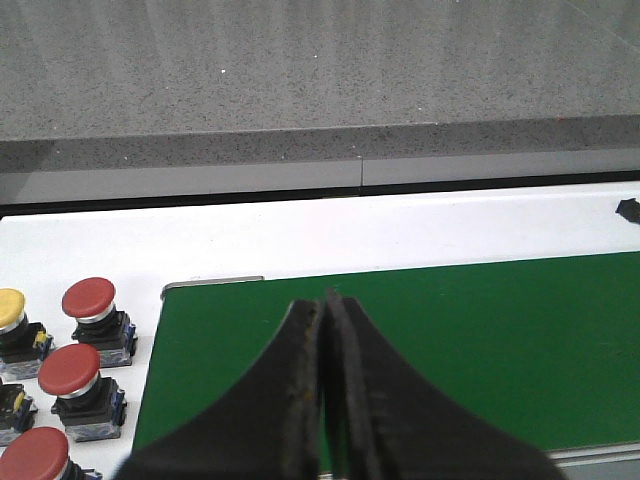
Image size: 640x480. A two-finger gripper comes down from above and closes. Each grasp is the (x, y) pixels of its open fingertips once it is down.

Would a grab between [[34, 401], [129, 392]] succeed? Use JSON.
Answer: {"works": true}

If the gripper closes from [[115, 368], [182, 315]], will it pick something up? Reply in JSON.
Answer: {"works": false, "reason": "finger_hits_object"}

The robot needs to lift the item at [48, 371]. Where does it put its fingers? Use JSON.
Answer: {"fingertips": [[39, 419], [124, 364]]}

